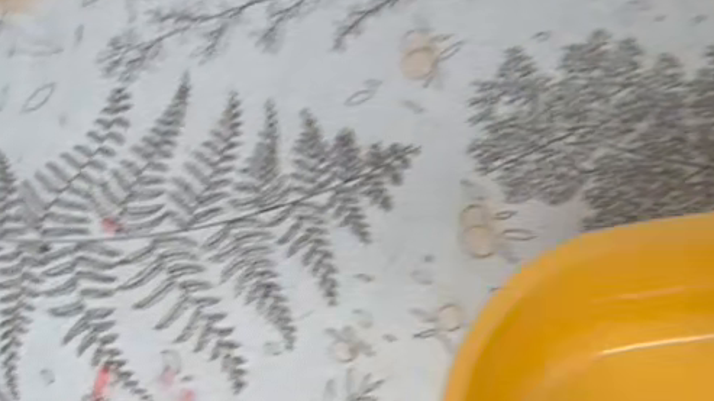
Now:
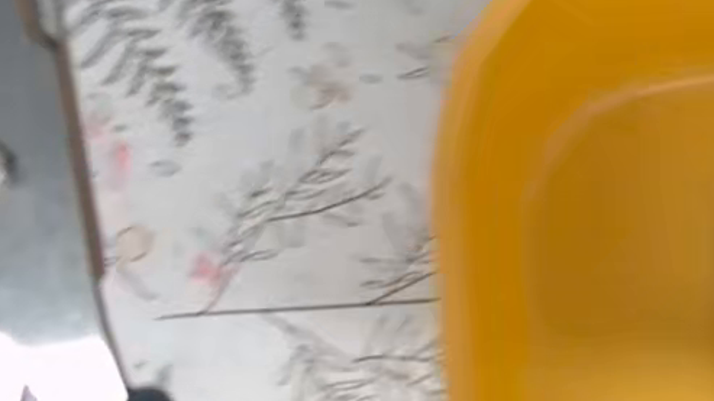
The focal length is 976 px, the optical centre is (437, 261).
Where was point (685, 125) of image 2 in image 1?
[643, 378]
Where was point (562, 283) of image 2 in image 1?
out of view
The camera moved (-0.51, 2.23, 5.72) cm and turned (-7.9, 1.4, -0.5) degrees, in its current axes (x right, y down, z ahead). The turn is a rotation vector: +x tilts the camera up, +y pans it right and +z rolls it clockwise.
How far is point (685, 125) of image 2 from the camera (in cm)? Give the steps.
Match in image 1: (643, 378)
Lens distortion: small, but non-square pixels can throw off triangulation
Estimated depth ≈ 22.6 cm
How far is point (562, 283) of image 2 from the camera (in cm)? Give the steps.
Match in image 1: out of view, so can't triangulate
Estimated depth ≈ 22.4 cm
